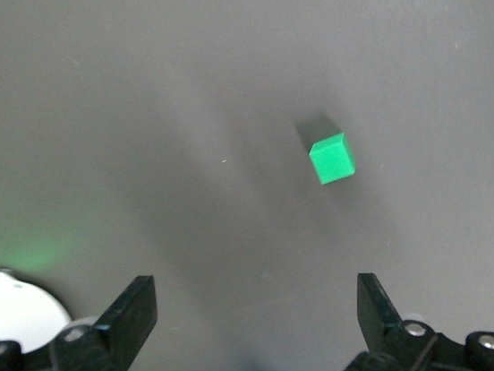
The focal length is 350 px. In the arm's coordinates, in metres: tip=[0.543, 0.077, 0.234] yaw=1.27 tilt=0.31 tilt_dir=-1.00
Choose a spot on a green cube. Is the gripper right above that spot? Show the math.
Green cube: at (331, 155)
Where the gripper would land: (310, 162)
Offset right in the image ≈ 0.022 m
Offset up in the image ≈ 0.009 m
Image right, in the arm's axes = (cos(yaw), sin(yaw)) = (cos(1.27), sin(1.27)) = (0.296, 0.955)
Image up, in the arm's axes = (-sin(yaw), cos(yaw)) = (-0.955, 0.296)
Move = offset right × image right + offset up × image up = 0.022 × (0.296, 0.955) + 0.009 × (-0.955, 0.296) = (-0.002, 0.024) m
Target = tip + move = (0.543, 0.077) + (-0.002, 0.024) = (0.541, 0.101) m
Length of the move = √((-0.002)² + 0.024²) = 0.024 m
Lined up (within 0.02 m)? 0.024 ≥ 0.02, so no
